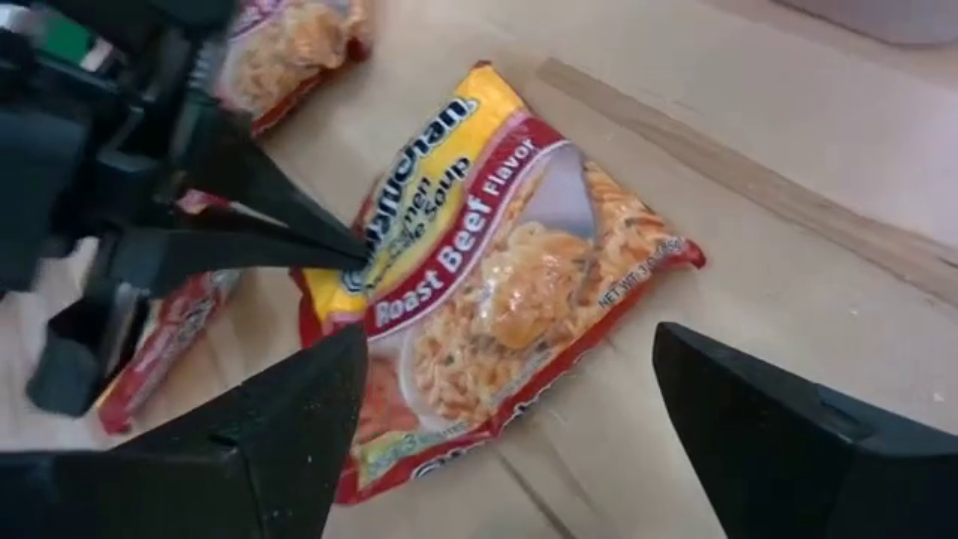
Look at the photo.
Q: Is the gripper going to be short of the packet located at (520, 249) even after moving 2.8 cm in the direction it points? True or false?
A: True.
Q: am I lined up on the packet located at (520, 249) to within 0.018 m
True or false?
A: True.
